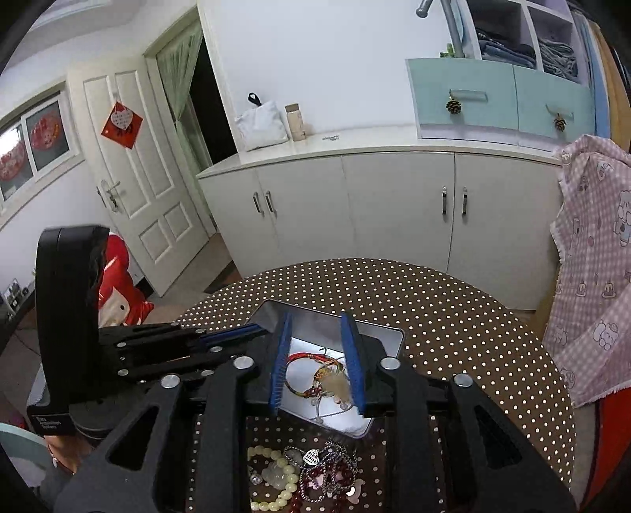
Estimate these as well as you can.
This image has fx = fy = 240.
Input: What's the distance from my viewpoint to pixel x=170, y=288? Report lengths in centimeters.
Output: Pixel x=170, y=288 sits about 171.2 centimeters away.
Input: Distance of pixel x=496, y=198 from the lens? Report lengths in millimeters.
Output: Around 602 millimeters.
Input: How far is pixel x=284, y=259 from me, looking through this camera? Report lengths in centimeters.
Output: Around 118.1 centimeters.
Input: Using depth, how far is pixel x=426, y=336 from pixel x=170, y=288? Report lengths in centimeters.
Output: 195.8 centimeters or so.
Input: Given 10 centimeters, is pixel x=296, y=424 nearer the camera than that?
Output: nope
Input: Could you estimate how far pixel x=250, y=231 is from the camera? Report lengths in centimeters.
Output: 116.3 centimeters, roughly.
